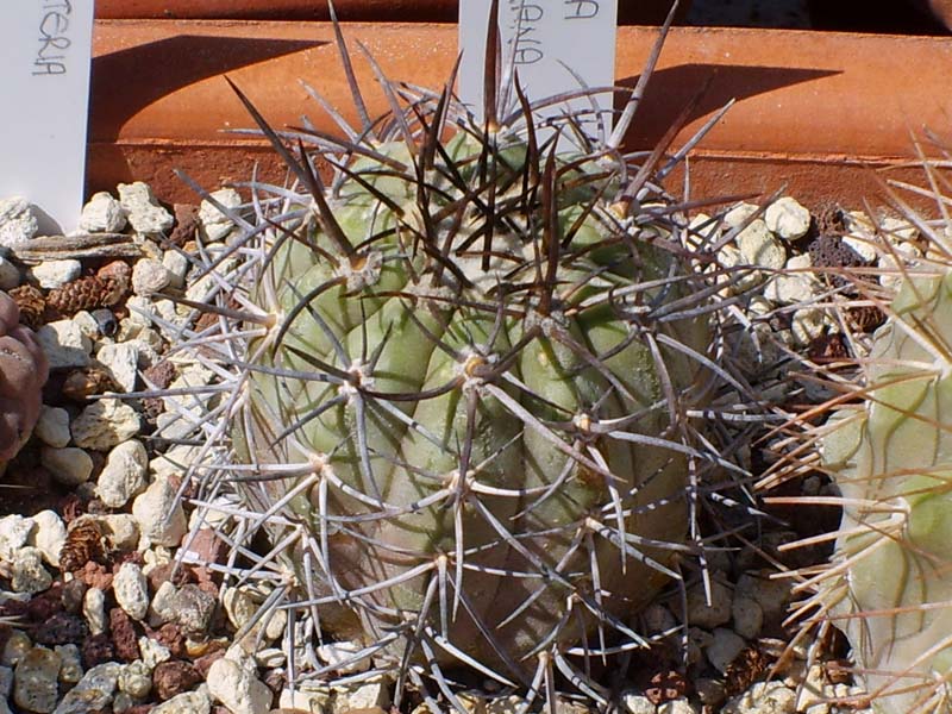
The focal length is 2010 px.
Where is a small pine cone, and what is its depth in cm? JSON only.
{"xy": [92, 289], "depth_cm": 34.1}
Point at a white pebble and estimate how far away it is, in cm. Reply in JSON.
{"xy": [160, 513], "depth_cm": 31.2}
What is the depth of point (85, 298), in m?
0.341
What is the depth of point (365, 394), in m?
0.249
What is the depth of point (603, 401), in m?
0.258
